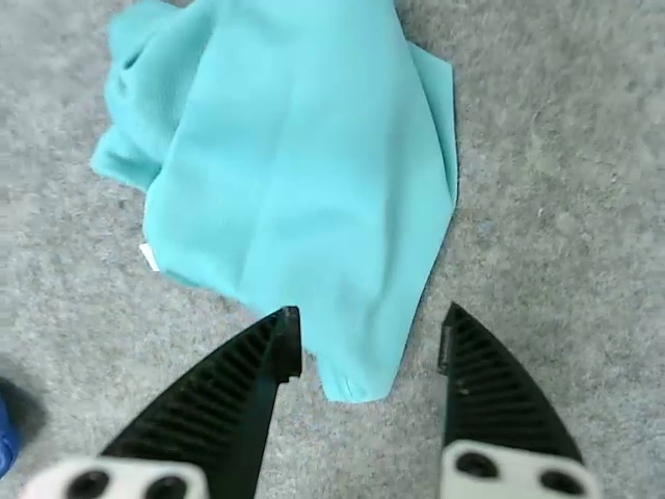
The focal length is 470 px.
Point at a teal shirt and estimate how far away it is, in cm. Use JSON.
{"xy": [292, 187], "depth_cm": 23.5}
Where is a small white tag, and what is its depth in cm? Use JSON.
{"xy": [149, 257], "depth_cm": 24.2}
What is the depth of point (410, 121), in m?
0.23
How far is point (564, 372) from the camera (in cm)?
25.7
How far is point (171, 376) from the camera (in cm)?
25.7
